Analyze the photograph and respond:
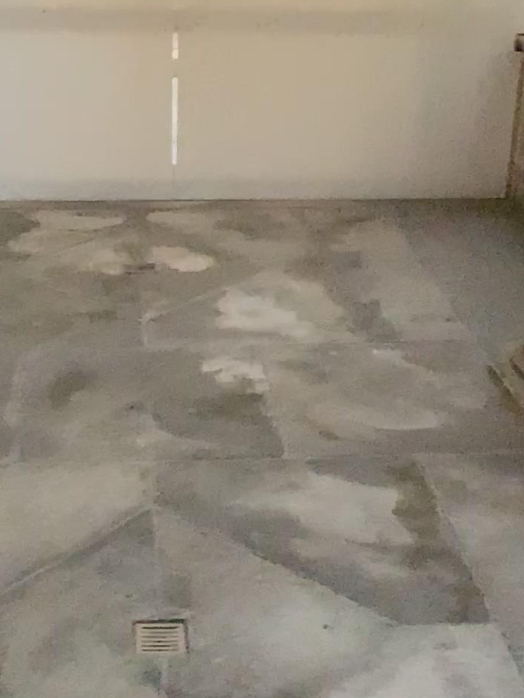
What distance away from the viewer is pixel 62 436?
14.7 ft

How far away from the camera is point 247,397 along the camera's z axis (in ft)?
15.8

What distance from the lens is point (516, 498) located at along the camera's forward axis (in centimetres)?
416

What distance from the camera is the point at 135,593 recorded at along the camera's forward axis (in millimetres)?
3596

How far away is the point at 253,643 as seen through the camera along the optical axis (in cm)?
341
